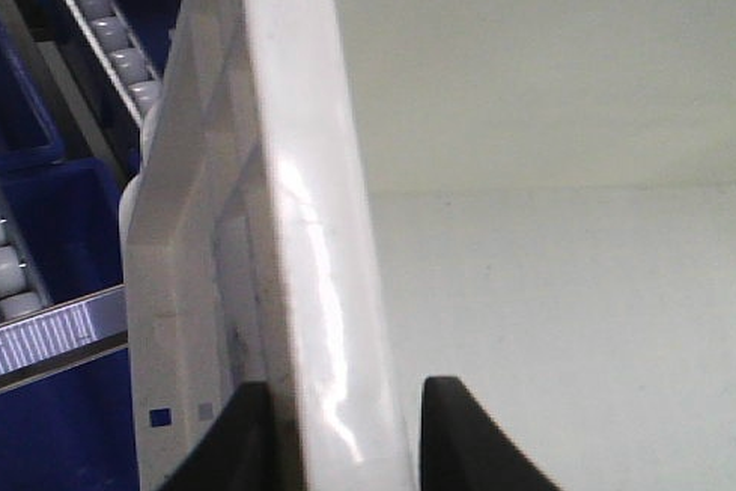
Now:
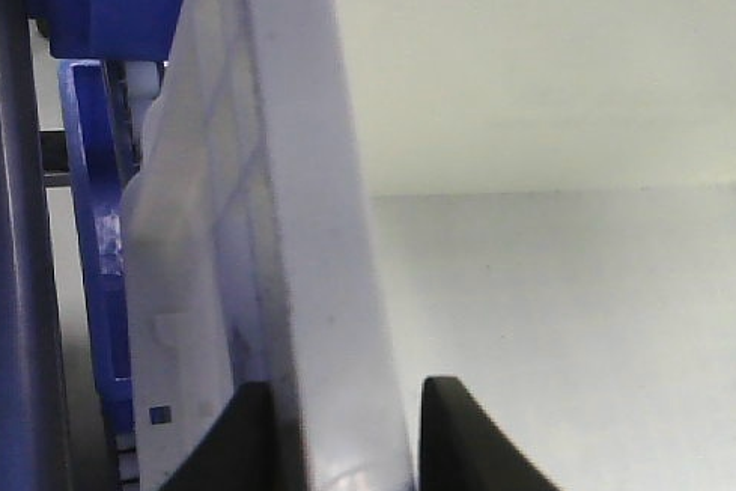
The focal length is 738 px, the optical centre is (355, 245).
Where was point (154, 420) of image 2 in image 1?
[153, 423]
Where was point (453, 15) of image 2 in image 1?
[455, 17]
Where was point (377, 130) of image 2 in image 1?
[377, 132]
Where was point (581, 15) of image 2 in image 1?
[583, 17]
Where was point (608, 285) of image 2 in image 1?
[609, 286]
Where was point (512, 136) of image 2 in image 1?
[513, 137]
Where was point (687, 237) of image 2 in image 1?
[687, 238]
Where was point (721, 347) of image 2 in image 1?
[722, 348]
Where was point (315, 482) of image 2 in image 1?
moved
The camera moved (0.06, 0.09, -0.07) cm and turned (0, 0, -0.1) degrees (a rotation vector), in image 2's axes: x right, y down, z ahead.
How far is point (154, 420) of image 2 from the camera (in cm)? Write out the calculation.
In image 1: (153, 423)
Lens distortion: small
Without the rotation = (153, 423) rotated by (0, 0, 0.1) degrees = (153, 423)
Disparity in y = 423 - 420 = 3 px, too small to triangulate
Depth by eye: about 27.3 cm
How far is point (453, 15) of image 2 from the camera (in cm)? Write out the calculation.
In image 1: (455, 17)
Lens distortion: small
Without the rotation = (455, 17) rotated by (0, 0, 0.1) degrees = (455, 17)
Disparity in x = 455 - 453 = 2 px, too small to triangulate
Depth by eye: about 23.5 cm
